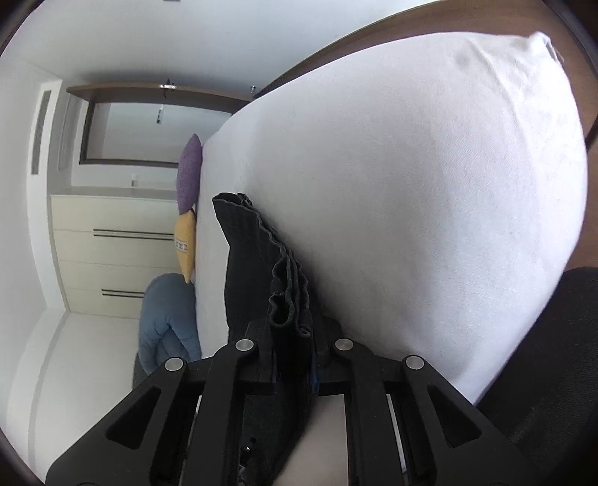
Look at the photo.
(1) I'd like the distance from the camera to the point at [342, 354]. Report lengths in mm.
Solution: It's 76 mm away.
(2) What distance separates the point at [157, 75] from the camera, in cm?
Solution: 140.1 cm or so.
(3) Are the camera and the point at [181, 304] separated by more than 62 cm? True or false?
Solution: true
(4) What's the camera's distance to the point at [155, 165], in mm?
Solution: The camera is 2352 mm from the point at [155, 165].
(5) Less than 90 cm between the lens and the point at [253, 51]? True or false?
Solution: false
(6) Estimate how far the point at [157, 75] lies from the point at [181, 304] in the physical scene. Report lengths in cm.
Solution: approx 198.5 cm
